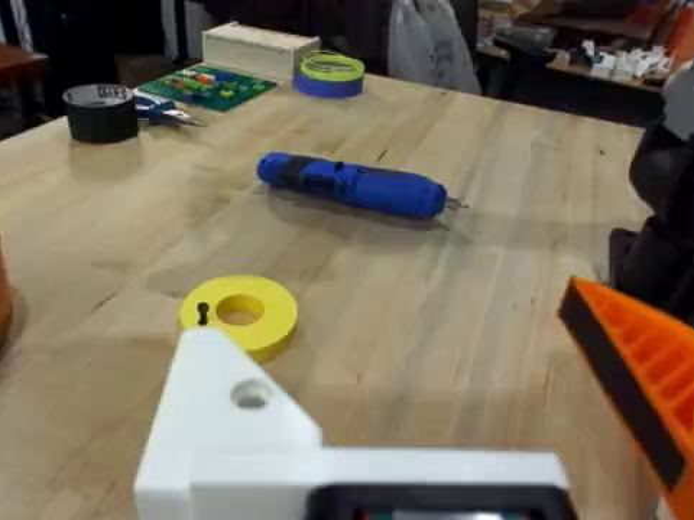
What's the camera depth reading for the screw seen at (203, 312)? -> Roughly 38.7 cm.
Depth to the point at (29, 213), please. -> Roughly 50.9 cm.
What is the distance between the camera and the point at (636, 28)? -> Roughly 200.9 cm.
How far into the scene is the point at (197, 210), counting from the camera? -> Roughly 54.5 cm.
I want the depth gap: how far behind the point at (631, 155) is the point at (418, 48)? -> Roughly 58.2 cm.
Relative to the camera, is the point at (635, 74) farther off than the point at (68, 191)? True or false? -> True.
